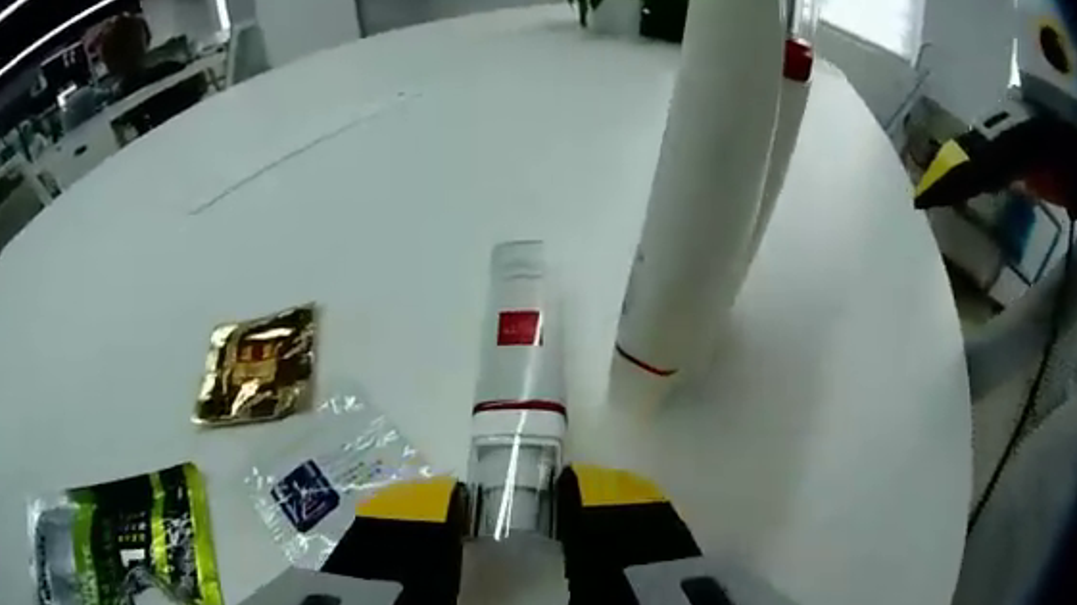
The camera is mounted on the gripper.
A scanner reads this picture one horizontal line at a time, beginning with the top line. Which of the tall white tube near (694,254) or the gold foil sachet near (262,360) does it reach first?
the tall white tube
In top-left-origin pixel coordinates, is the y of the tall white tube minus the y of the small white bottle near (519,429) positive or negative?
negative
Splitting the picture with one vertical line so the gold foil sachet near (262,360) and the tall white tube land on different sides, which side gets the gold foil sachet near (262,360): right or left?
left
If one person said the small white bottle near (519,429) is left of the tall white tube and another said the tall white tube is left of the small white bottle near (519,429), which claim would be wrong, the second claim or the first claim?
the second claim
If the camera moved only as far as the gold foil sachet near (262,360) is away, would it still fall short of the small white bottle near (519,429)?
no
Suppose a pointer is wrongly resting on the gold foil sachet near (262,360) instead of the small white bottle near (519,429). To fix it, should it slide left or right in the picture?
right
